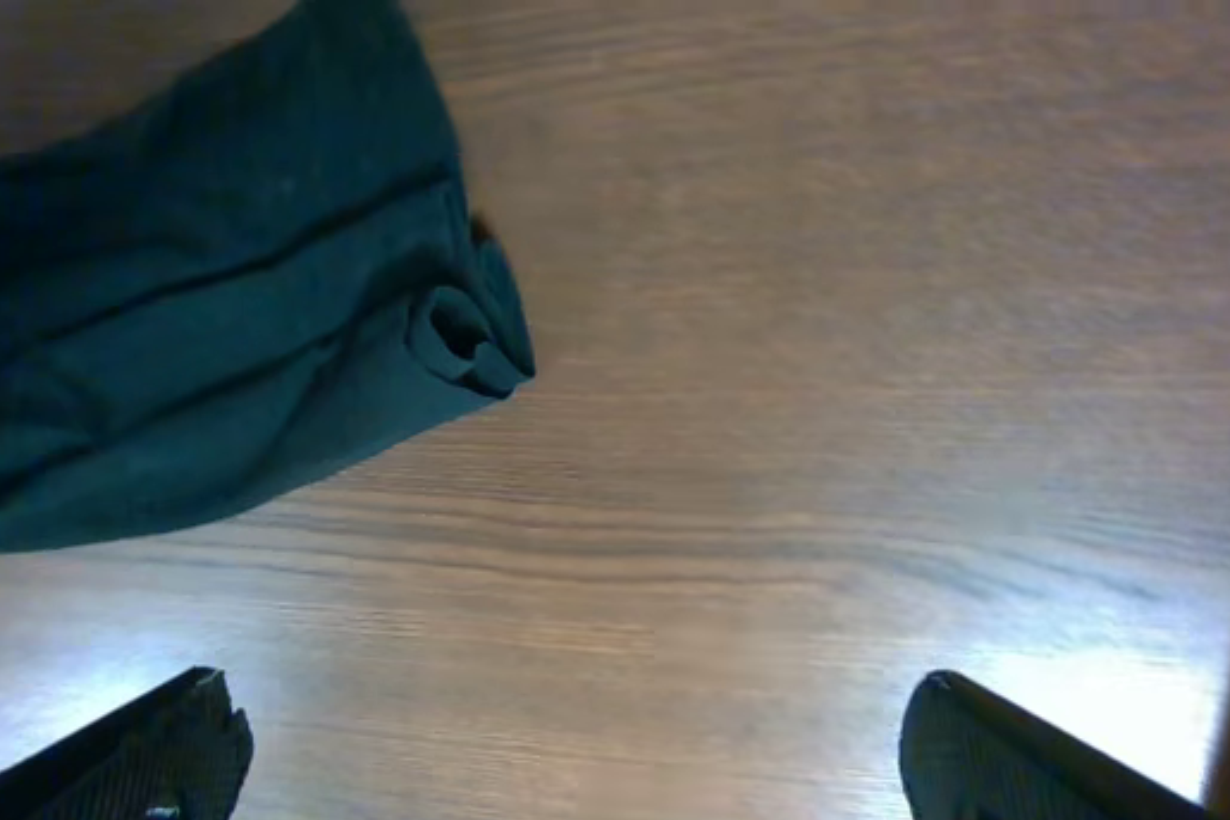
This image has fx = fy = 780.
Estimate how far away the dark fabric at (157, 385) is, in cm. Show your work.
True size ≈ 16.6 cm
Edges: (64, 144), (209, 519)
Size in pixels = √((209 - 64)² + (519 - 144)²) = 402 px
Distance from the camera = focal length · true size / size in pixels = 780 · 16.6 / 402 = 32.2 cm
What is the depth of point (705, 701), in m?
0.283
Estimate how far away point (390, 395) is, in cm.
29.3
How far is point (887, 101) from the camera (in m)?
0.245
